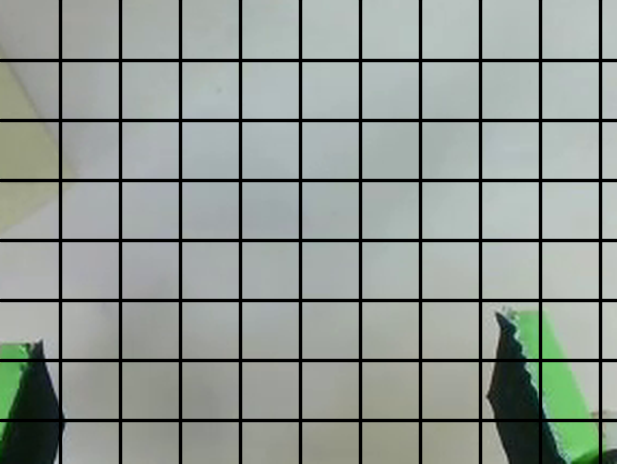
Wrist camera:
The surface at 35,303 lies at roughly 10.0 inches from the camera.
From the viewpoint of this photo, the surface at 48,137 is 9.8 inches away.
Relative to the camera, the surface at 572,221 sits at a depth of 9.4 inches.
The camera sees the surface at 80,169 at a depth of 9.9 inches.
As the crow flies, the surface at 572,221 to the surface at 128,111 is 5.8 inches.
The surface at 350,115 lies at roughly 9.5 inches from the camera.
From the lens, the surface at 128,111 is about 9.8 inches away.
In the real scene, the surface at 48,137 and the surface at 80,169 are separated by 0.6 inches, point to point.
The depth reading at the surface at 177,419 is 9.9 inches.
